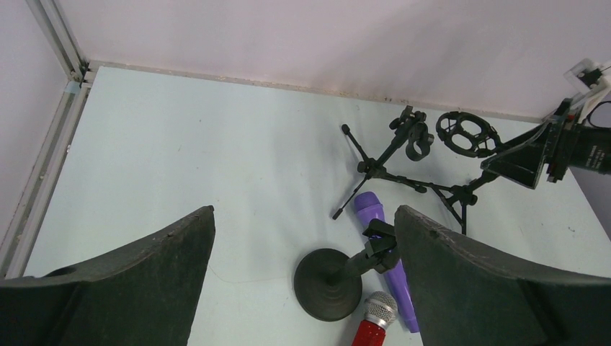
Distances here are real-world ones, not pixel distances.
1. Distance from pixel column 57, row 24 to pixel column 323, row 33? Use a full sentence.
distance from pixel column 323, row 33 to pixel column 57, row 24 is roughly 458 mm
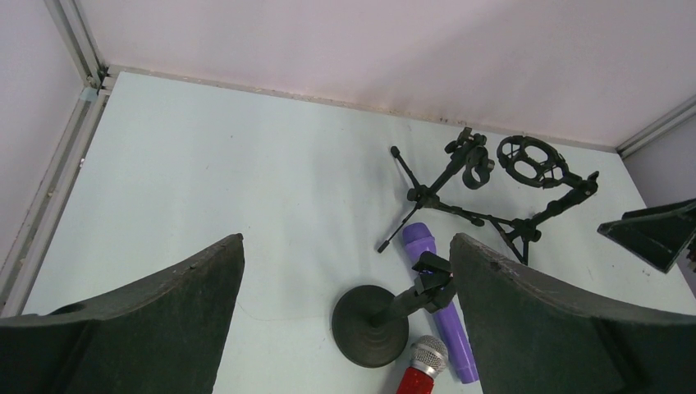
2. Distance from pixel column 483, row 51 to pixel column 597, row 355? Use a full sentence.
distance from pixel column 597, row 355 to pixel column 483, row 51 is roughly 667 mm
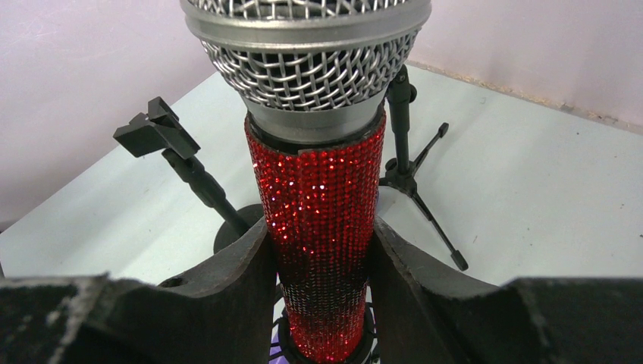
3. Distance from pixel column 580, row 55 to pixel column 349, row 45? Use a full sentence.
distance from pixel column 349, row 45 to pixel column 580, row 55 is roughly 495 mm
